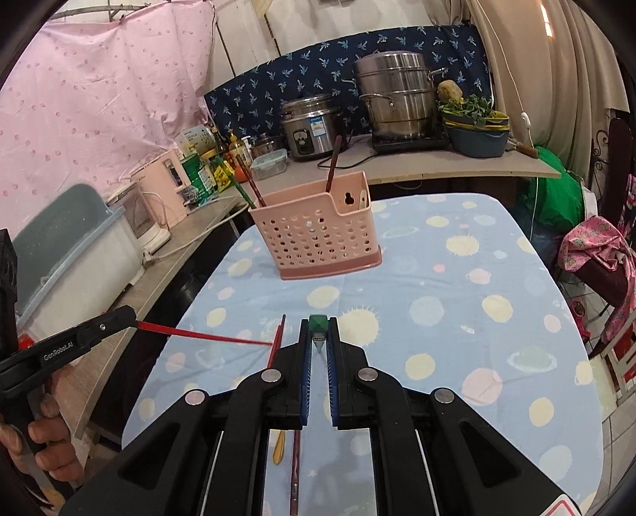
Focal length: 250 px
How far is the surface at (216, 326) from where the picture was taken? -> 40.1 cm.
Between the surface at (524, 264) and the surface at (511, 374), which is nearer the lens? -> The surface at (511, 374).
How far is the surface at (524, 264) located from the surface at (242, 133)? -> 139.0 cm.
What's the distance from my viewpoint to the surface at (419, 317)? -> 30.2 cm.
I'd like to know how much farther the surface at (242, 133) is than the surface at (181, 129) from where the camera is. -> 22.4 cm.
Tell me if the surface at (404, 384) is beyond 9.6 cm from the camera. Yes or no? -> Yes.
